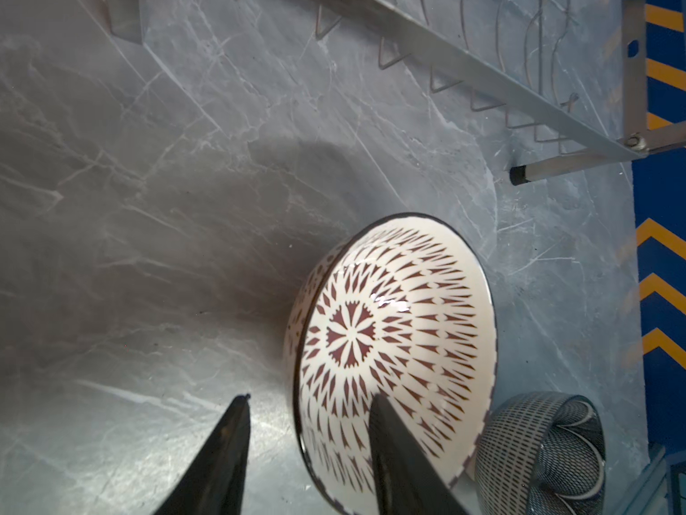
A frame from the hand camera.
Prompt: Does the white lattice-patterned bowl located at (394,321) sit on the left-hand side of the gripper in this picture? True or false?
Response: false

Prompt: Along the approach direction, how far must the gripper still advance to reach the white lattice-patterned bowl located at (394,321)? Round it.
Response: 7 centimeters

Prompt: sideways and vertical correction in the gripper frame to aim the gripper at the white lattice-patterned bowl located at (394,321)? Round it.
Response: 5 centimeters to the right / 3 centimeters down

